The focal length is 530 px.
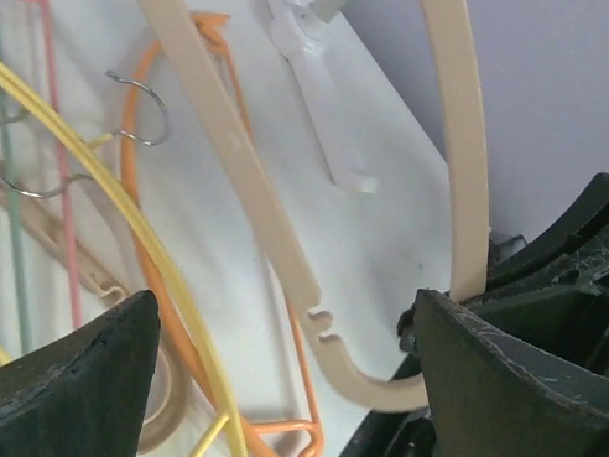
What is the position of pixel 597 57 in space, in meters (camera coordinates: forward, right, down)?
(0.605, 0.329, -0.192)

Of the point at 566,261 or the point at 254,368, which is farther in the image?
the point at 254,368

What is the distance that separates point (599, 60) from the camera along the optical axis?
60.5 cm

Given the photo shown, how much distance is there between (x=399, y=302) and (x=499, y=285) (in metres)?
0.221

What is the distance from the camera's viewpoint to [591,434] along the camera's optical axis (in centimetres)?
6.3

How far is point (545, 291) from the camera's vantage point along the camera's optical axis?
0.239 m

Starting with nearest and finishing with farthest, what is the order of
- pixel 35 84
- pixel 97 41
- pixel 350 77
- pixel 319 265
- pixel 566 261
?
1. pixel 566 261
2. pixel 35 84
3. pixel 97 41
4. pixel 319 265
5. pixel 350 77

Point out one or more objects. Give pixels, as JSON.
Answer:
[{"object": "beige hanger", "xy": [193, 78]}, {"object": "orange hanger", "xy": [129, 180]}, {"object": "yellow hanger", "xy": [74, 151]}]

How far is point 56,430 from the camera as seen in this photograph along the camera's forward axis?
83 millimetres

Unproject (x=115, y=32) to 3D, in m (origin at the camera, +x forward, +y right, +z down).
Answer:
(0.396, -0.141, -0.146)

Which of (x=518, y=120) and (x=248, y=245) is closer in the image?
(x=248, y=245)

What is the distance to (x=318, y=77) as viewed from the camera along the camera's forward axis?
1.738 ft

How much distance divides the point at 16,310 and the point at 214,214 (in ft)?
0.498

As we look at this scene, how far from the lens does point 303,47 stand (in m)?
0.532

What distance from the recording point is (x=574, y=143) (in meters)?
0.647

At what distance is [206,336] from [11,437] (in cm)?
23.3

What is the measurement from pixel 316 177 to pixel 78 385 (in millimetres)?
398

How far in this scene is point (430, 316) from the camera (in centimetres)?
13.4
